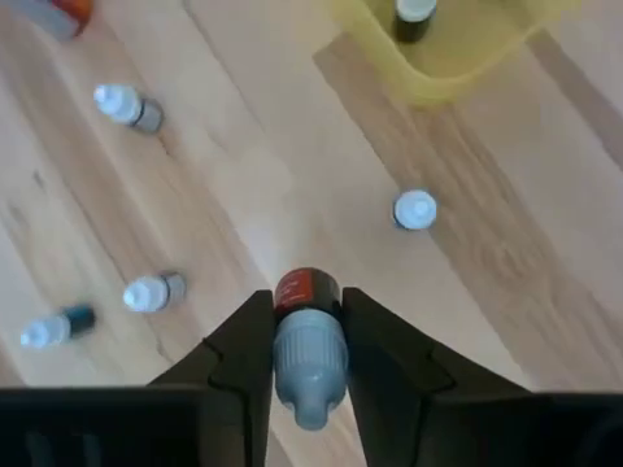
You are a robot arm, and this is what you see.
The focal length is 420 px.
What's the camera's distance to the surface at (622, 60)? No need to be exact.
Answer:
0.22 meters.
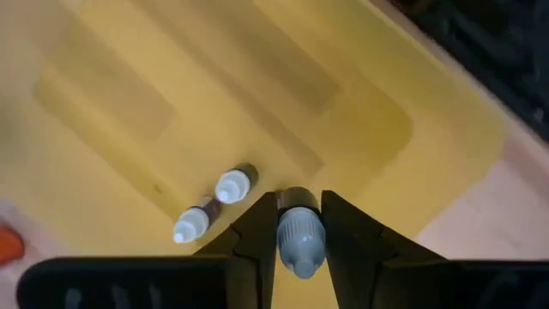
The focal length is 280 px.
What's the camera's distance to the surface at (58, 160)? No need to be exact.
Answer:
0.21 meters.
